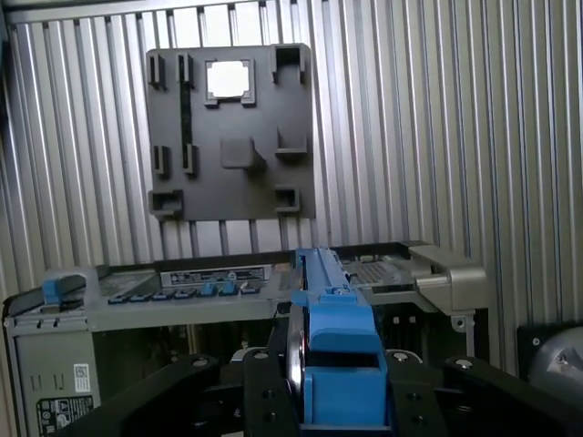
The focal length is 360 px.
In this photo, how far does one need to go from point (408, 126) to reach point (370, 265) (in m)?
0.20

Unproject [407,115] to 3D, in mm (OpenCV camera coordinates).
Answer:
(153, -143, 473)

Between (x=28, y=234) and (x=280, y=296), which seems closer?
(x=280, y=296)

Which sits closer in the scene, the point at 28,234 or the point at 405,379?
the point at 405,379

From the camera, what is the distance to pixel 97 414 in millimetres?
83

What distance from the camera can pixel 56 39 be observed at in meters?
0.47

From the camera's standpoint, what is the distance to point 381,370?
0.334 feet

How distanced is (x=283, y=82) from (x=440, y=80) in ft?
0.68

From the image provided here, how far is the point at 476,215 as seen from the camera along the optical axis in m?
0.48

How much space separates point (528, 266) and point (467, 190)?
13.3 cm

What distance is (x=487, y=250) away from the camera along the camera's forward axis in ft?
1.57

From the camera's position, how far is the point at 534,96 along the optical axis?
47.0 cm

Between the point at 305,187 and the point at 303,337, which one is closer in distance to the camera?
the point at 303,337

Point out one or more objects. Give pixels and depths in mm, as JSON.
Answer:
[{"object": "small silver processor chip", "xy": [227, 79], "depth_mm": 452}, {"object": "disk", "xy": [333, 355], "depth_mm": 108}, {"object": "grey fixture plate", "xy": [232, 196], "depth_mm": 465}]

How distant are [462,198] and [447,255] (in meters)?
0.15

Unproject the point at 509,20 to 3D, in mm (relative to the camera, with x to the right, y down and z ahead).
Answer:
(288, -267, 470)

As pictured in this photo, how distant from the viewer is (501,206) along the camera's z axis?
1.560ft

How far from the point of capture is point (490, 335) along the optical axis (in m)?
0.49
